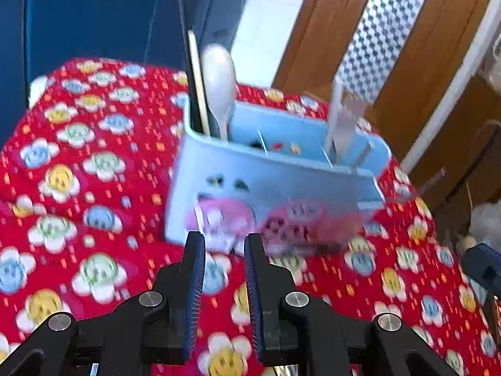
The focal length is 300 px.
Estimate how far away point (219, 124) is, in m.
0.23
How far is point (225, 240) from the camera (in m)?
0.24
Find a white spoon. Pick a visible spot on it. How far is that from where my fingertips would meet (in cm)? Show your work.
Where the fingertips would meet: at (226, 241), depth ≈ 13.1 cm
White spoon: at (218, 72), depth ≈ 21.9 cm
Forward = object depth - fingertip depth = 21.9 - 13.1 = 8.8 cm
Right of the fingertips ≈ -0.6 cm
Down from the fingertips ≈ -10.3 cm
Straight-line distance = √(forward² + right² + down²) = √(8.8² + (-0.6)² + (-10.3)²) = 13.6 cm
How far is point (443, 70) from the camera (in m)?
1.16
